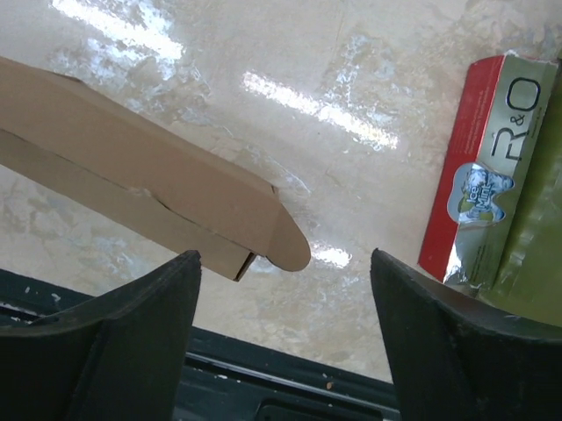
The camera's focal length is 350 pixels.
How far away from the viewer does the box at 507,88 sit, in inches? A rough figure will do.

10 in or so.

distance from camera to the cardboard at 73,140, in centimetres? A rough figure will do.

Close to 16 cm.

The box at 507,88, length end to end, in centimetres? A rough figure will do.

I'd say 18 cm.

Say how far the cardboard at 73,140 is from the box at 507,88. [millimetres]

It comes to 291 mm.

